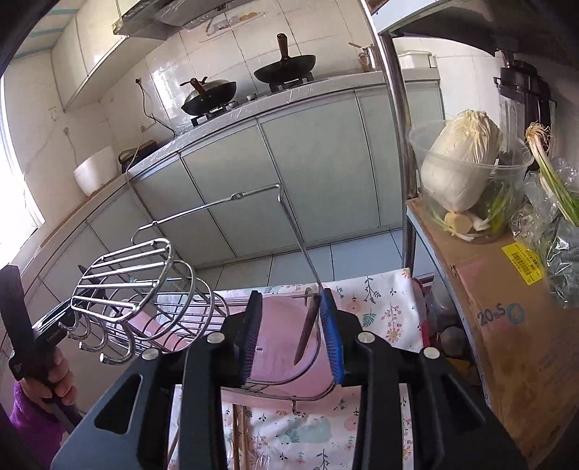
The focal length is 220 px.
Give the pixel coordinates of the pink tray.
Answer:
(275, 347)

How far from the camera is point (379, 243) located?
3.533 ft

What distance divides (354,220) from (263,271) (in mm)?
545

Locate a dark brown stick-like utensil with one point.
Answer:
(307, 329)

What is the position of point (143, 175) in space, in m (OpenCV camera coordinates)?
(-0.761, -0.332, 0.942)

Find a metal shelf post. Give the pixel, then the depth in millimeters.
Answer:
[401,119], 338 millimeters

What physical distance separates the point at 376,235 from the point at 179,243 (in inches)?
44.56

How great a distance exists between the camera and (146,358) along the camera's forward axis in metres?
0.063

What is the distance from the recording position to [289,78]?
85.4 centimetres

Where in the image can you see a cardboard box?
(506, 318)

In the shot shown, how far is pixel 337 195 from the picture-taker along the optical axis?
97.2cm

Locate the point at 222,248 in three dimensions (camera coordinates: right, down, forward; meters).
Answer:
(-0.383, 0.052, 1.222)

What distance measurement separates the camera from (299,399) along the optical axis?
19.4 centimetres

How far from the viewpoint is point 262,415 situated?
0.724ft

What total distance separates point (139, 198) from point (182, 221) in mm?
299

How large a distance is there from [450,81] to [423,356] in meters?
0.950

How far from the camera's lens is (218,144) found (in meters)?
0.850

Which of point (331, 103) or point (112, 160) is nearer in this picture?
point (331, 103)

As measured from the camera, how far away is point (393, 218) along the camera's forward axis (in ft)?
3.375

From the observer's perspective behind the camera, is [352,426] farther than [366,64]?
No

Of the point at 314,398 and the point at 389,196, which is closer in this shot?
the point at 314,398
